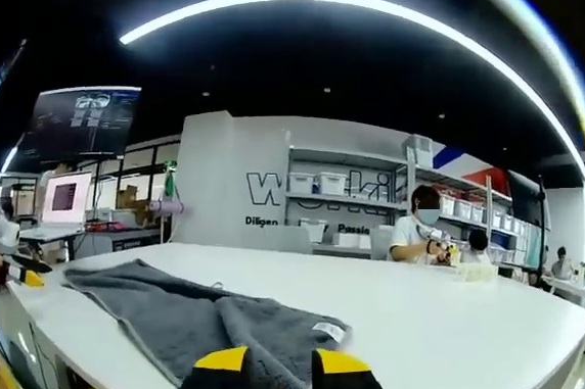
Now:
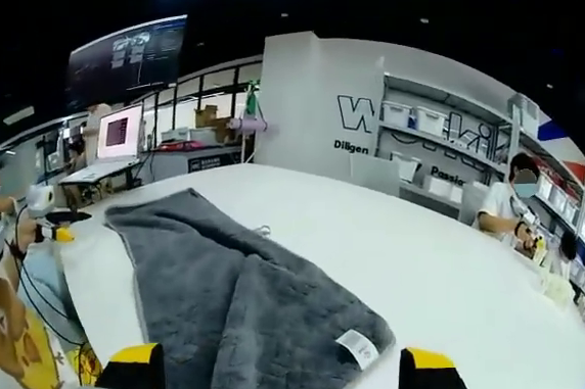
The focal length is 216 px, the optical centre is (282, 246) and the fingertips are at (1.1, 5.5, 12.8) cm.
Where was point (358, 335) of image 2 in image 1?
[324, 324]
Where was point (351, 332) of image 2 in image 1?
[319, 323]
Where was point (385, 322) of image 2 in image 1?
[337, 319]
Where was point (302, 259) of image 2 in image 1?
[260, 297]
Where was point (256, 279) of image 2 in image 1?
[234, 310]
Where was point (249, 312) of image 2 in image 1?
[243, 328]
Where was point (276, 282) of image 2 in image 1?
[250, 310]
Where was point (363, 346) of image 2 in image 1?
[331, 328]
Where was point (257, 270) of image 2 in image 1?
[232, 304]
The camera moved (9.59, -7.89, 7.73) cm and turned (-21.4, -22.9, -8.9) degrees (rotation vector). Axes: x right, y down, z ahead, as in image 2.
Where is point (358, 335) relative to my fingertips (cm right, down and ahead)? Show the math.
Same point in image 1: (324, 324)
Lens distortion: noticeable, but triangulation still works here
Without the rotation = (324, 324) rotated by (21.4, 22.9, 8.9) degrees = (412, 258)
Shift in y = 258 - 335 = -77 px
Pixels from centre = 258 - 246 = 12 px
Depth = (focal length * move down - pixels from centre * move ahead) / shift = (216 * (-7.89) - 12 * 7.73) / (-77) = (-1704.24 - 92.76) / (-77) = -1797 / (-77) = 23.3 cm
Right of the camera: about 9.1 cm
Down from the camera: about 10.7 cm
Offset = (right, down, depth) - fingertips = (9.1, 10.7, 23.3) - (1.1, 5.5, 12.8) = (8.0, 5.2, 10.5) cm
Would the fingertips close on that exact spot? no
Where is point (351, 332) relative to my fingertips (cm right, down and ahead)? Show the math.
Same point in image 1: (319, 323)
Lens distortion: small
Without the rotation = (319, 323) rotated by (21.4, 22.9, 8.9) degrees = (406, 256)
Shift in y = 256 - 332 = -76 px
Pixels from centre = 256 - 246 = 10 px
Depth = (focal length * move down - pixels from centre * move ahead) / shift = (216 * (-7.89) - 10 * 7.73) / (-76) = (-1704.24 - 77.3) / (-76) = -1781.54 / (-76) = 23.4 cm
Right of the camera: about 8.2 cm
Down from the camera: about 10.3 cm
Offset = (right, down, depth) - fingertips = (8.2, 10.3, 23.4) - (1.1, 5.5, 12.8) = (7.1, 4.8, 10.6) cm
Would the fingertips close on that exact spot? no
